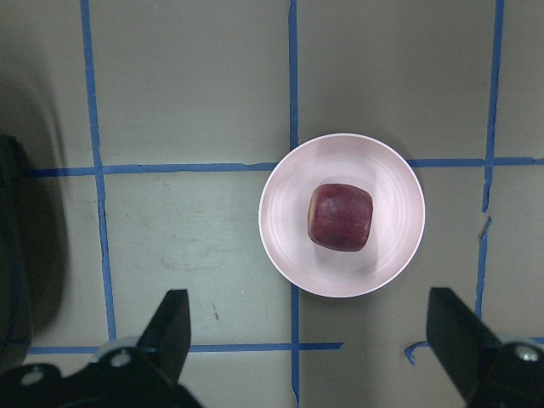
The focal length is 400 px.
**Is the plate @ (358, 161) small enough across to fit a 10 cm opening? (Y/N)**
N.

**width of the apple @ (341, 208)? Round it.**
Around 7 cm.

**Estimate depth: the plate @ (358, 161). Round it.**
Around 48 cm.

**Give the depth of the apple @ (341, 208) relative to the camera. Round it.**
Around 42 cm.

